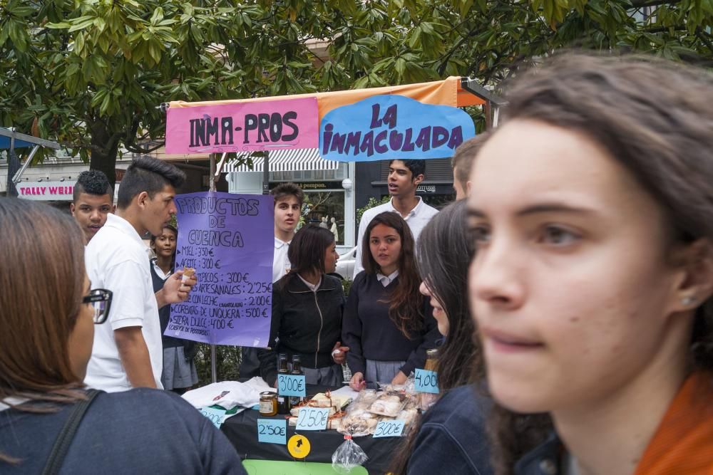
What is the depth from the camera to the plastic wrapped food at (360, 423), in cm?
333.6
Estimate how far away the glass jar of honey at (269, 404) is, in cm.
358.6
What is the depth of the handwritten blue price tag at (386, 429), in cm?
324.8
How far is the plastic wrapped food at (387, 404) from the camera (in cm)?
340.0
